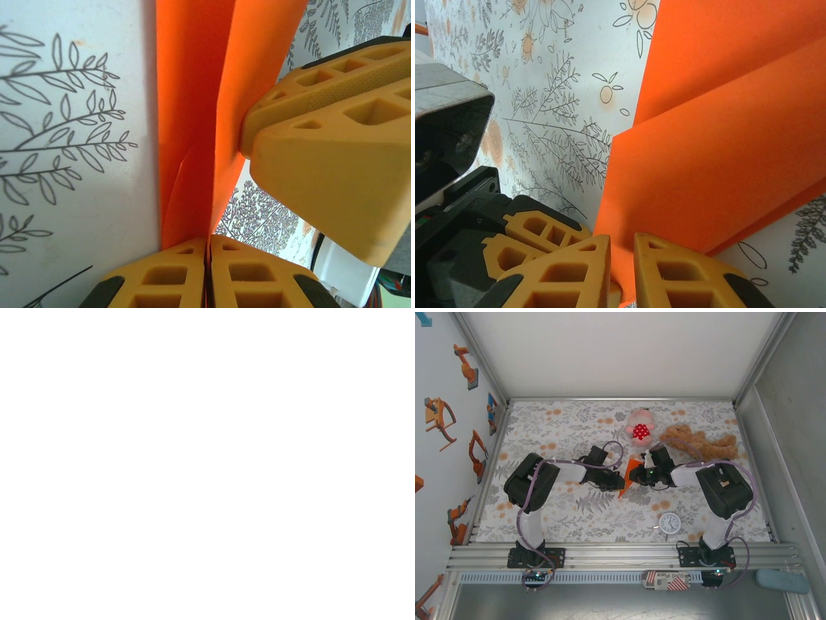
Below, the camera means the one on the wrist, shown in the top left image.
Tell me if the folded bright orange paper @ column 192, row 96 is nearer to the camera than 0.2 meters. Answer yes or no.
yes

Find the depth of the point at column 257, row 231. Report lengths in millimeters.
It's 134 millimeters away.

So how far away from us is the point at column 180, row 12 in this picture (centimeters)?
That's 6.4 centimeters.

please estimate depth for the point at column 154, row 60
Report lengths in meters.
It's roughly 0.066 meters from the lens.

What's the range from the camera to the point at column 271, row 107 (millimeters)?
Close to 76 millimeters.

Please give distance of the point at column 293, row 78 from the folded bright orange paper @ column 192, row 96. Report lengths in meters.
About 0.041 meters.

